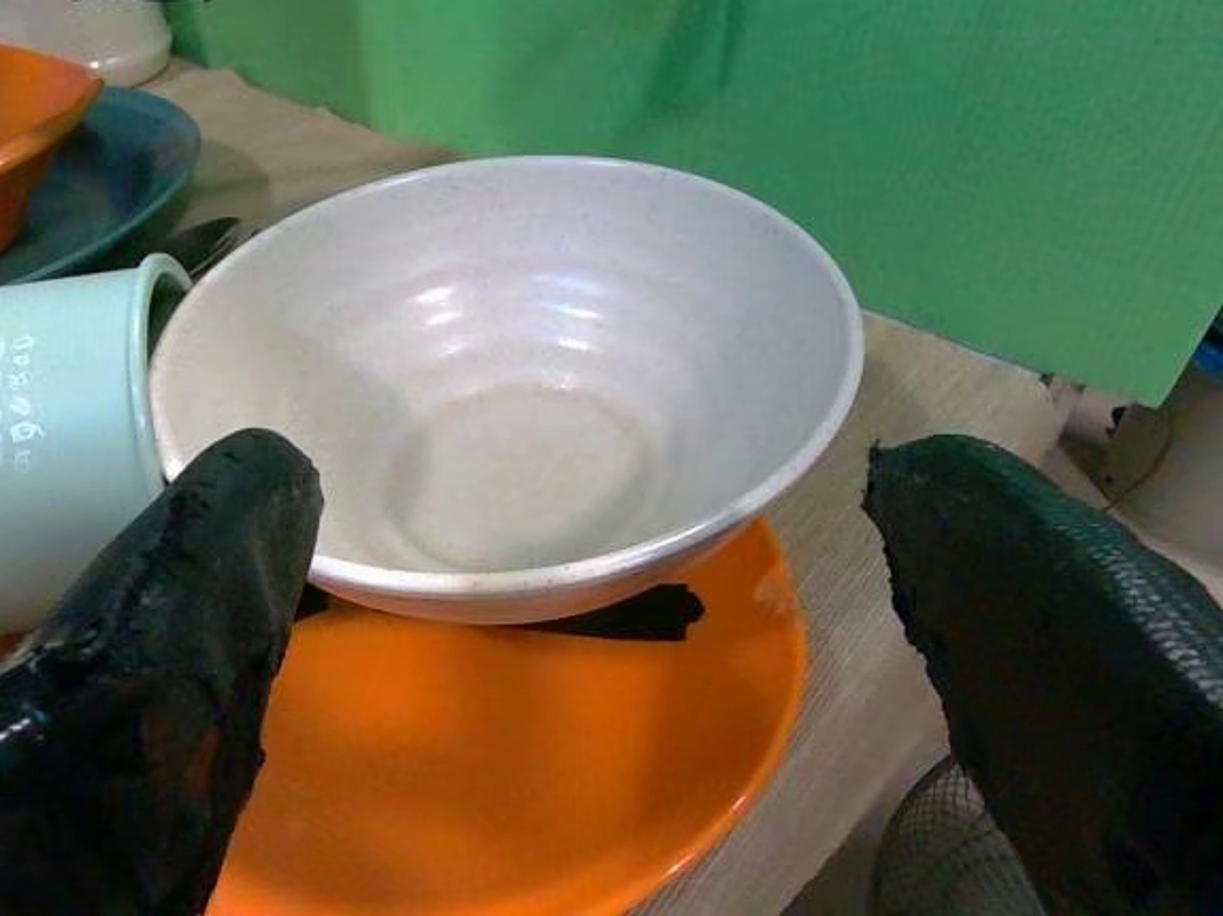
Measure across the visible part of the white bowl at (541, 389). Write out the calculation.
Physical size ≈ 13.8 cm
Edges: (152, 389), (857, 389)
Size in the image = 857 − 152 = 705 px
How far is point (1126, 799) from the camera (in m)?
0.063
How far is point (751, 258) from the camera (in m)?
0.212
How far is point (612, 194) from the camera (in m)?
0.236
